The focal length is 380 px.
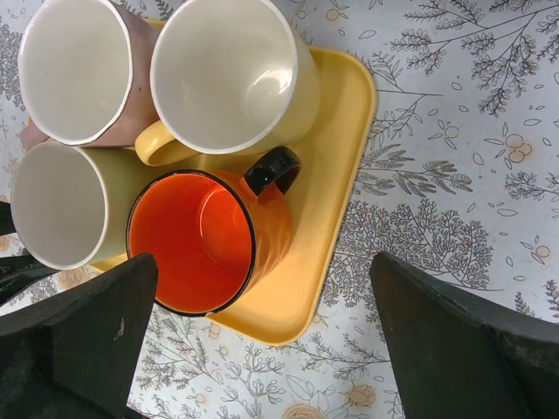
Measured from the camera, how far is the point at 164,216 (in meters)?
0.256

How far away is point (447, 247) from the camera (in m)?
0.259

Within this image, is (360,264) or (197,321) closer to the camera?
(360,264)

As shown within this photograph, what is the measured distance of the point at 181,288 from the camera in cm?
24.6

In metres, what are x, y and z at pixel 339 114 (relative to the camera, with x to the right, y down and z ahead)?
(0.042, -0.067, 0.271)

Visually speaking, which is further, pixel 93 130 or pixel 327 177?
pixel 327 177

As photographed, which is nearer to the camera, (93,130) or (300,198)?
(93,130)

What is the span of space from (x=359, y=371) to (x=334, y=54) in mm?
231

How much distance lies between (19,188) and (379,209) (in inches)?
9.53

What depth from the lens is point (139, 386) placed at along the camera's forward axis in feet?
1.158

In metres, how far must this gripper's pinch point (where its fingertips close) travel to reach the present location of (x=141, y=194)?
0.110

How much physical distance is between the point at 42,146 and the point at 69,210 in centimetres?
4.7

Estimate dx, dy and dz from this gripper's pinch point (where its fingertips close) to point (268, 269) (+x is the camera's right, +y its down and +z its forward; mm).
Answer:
(-1, 21, 110)

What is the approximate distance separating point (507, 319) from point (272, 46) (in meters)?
0.212

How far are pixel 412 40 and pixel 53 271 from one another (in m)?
0.295

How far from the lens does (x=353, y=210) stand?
10.87 inches

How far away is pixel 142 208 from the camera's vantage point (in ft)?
0.755

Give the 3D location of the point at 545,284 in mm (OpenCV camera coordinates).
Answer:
(169, 48, 243)

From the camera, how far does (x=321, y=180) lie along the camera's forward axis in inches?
10.98

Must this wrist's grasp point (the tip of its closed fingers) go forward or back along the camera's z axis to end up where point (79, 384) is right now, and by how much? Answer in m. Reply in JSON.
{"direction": "back", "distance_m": 0.063}

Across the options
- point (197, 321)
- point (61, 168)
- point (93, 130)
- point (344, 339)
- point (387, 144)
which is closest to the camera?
point (93, 130)

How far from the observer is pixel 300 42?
7.34 inches

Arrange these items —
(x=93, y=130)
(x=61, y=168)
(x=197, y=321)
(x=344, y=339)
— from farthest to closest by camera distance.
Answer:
(x=197, y=321)
(x=344, y=339)
(x=61, y=168)
(x=93, y=130)

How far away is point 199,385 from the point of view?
0.332 meters

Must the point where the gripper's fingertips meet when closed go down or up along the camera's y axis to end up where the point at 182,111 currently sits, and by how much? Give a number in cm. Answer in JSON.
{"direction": "up", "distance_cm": 7.5}

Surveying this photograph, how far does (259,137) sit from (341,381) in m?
0.206

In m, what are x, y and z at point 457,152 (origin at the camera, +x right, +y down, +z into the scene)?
(0.117, -0.038, 0.252)
